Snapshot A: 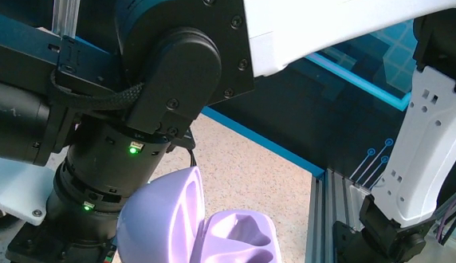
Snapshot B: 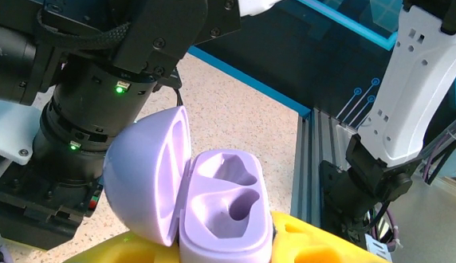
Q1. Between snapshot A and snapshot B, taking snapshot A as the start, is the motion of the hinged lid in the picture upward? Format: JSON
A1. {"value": "yes"}

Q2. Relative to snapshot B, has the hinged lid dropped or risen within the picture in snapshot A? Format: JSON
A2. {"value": "dropped"}

